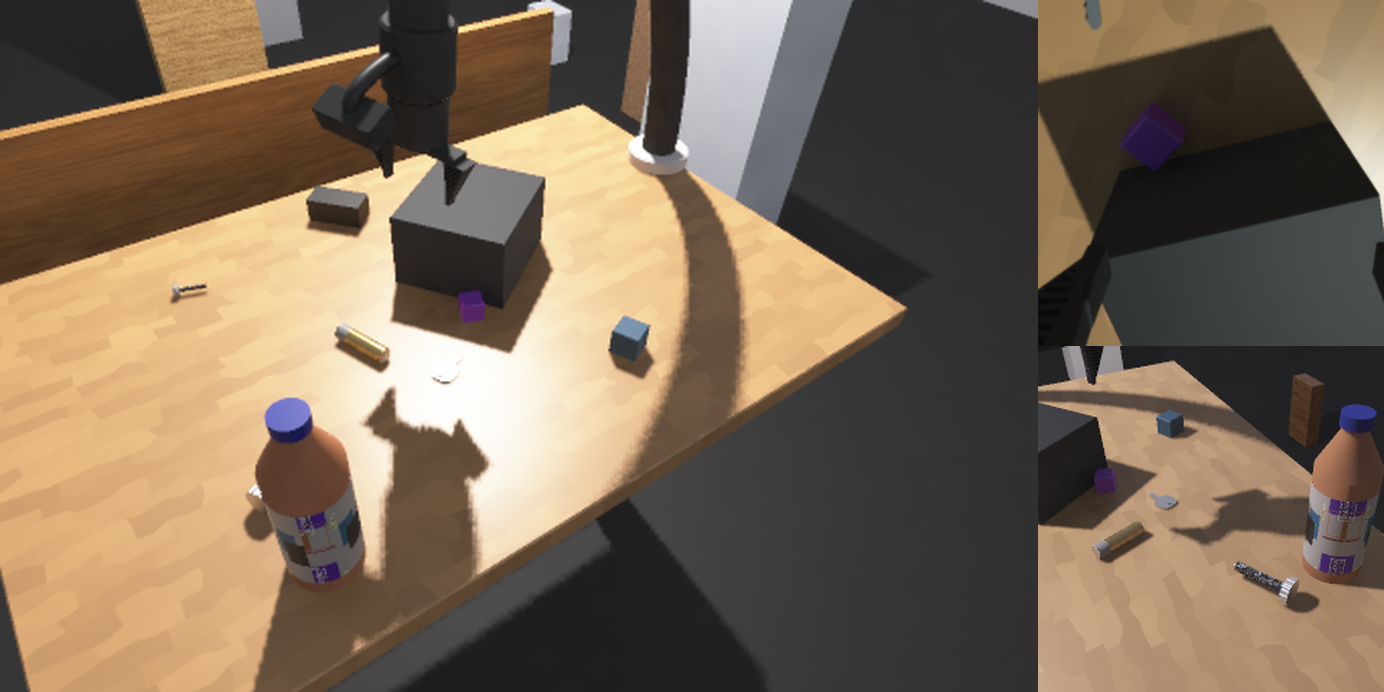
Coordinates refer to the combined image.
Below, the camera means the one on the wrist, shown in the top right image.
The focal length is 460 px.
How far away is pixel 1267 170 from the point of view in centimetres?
24.6

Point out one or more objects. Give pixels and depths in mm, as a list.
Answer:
- box [1251,268]: 216 mm
- cube [1153,137]: 259 mm

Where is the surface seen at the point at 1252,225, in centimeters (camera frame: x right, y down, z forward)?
(1.9, 2.3, 20.6)

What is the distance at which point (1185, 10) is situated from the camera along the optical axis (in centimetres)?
25.2

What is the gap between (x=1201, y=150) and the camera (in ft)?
0.95

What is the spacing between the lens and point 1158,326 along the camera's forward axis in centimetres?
23.3

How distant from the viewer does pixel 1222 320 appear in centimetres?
23.1

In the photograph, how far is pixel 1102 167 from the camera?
11.69 inches

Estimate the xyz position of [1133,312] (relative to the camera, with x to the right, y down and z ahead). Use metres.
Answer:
(-0.037, 0.067, 0.228)

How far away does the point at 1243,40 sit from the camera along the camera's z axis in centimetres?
25.9

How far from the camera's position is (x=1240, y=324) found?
9.14 inches
